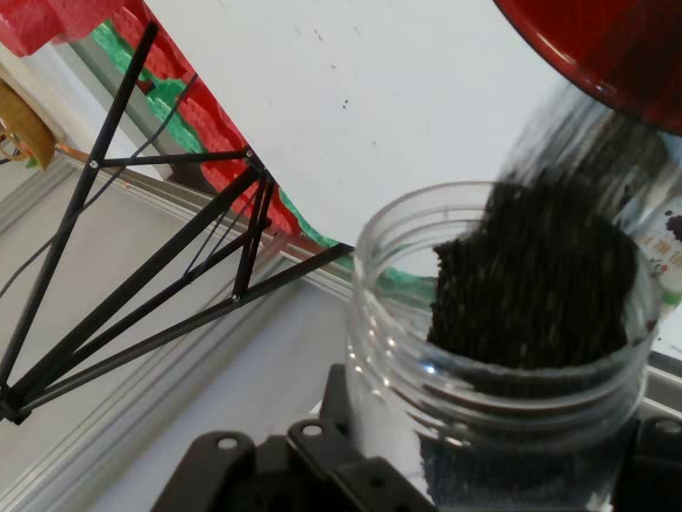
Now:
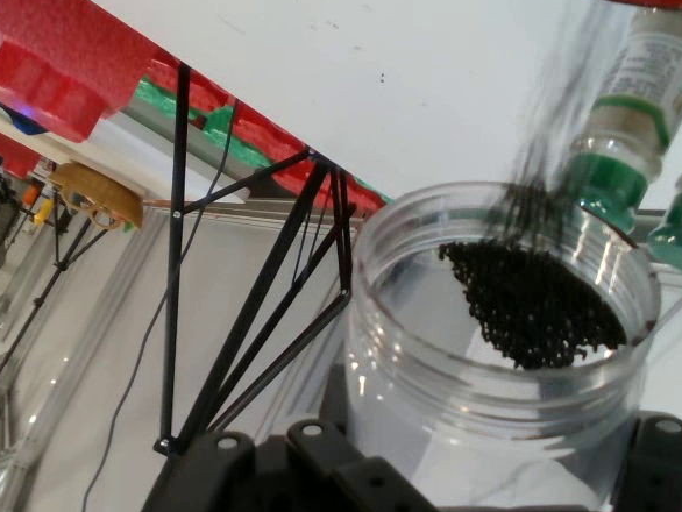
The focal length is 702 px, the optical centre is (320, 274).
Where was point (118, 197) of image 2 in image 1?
[33, 130]
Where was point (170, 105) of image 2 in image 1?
[124, 58]
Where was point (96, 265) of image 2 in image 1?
out of view
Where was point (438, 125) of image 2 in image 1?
[380, 167]
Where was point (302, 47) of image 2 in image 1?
[280, 46]
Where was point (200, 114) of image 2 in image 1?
[150, 79]
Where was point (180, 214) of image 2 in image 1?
[97, 165]
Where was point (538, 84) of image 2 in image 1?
[484, 160]
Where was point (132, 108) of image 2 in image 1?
[82, 47]
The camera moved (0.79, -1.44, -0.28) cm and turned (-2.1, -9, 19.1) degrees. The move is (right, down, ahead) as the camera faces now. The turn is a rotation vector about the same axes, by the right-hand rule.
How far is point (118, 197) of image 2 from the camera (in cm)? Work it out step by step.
In image 1: (33, 130)
Lens distortion: small
Without the rotation = (33, 130) rotated by (2.1, 9, -19.1) degrees = (119, 192)
Shift in y = 192 - 197 = -5 px, too small to triangulate
Estimated depth ~ 193.4 cm
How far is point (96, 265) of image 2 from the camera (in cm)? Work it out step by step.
In image 1: out of view, so can't triangulate
Estimated depth ~ 305.0 cm
